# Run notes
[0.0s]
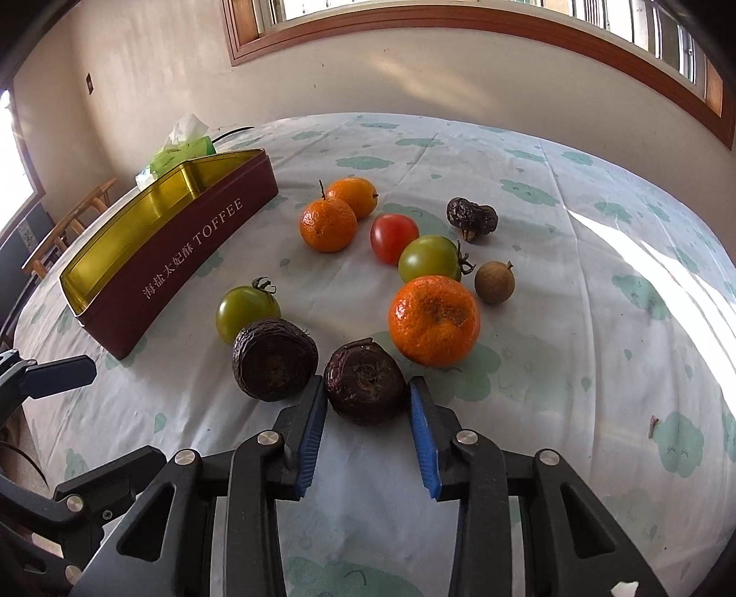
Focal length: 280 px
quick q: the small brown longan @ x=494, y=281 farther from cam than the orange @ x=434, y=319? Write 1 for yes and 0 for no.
1
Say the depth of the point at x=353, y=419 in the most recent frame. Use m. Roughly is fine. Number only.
0.11
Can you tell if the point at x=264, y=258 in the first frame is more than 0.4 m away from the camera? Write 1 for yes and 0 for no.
0
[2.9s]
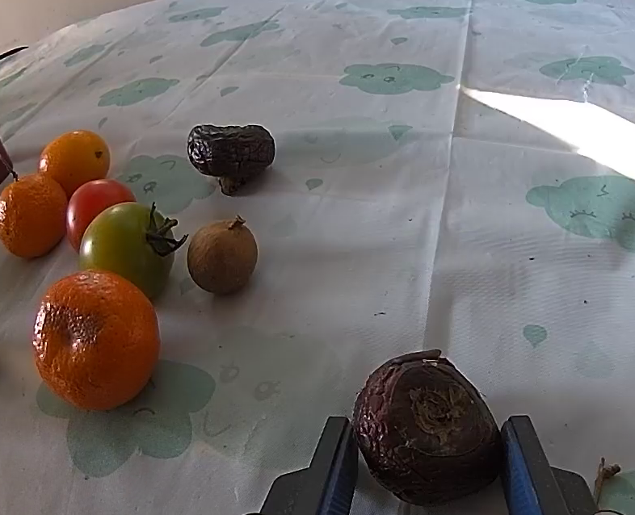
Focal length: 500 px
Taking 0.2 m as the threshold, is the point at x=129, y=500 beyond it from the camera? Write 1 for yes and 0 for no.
0
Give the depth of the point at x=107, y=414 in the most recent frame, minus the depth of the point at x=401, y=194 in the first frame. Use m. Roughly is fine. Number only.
-0.09
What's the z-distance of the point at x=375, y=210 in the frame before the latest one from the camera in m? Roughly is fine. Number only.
0.22
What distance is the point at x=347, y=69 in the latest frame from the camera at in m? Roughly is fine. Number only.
0.29
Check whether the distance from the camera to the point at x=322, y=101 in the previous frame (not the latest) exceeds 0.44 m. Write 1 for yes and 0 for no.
1
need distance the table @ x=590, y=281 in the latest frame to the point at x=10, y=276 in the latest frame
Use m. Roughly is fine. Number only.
0.25
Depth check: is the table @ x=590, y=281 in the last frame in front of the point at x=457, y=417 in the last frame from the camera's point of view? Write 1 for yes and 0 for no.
0
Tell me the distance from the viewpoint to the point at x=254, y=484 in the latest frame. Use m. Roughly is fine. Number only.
0.12
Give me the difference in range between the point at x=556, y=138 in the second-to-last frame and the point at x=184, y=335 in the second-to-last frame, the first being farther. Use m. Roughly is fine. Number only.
0.30
